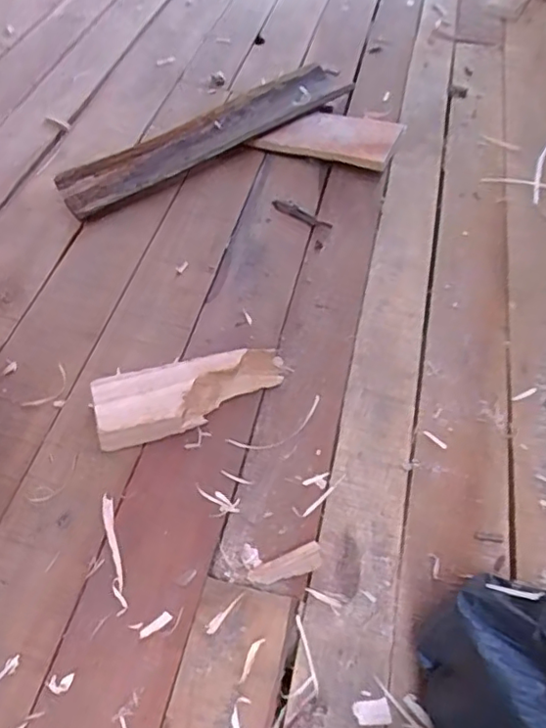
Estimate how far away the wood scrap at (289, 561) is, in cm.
47.1
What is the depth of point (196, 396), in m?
0.525
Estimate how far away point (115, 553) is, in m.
0.469
